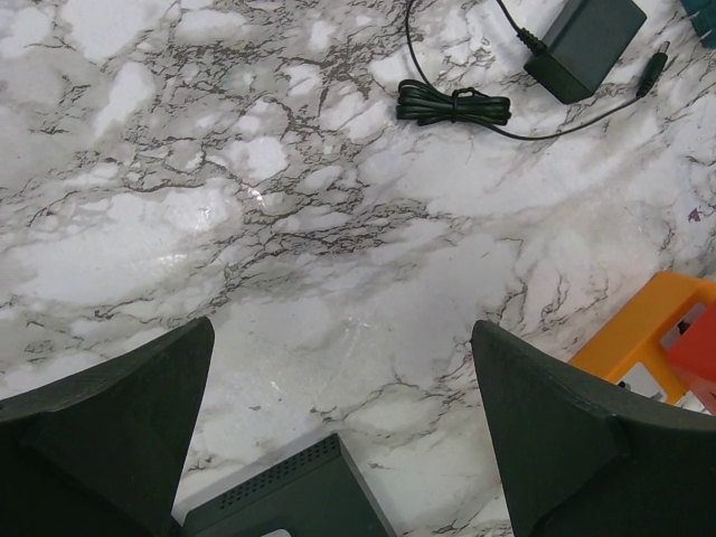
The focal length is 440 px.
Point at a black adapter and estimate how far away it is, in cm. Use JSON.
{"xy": [593, 33], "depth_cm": 22.1}
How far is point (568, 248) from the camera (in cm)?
26.6
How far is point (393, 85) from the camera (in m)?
0.23
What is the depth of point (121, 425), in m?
0.09
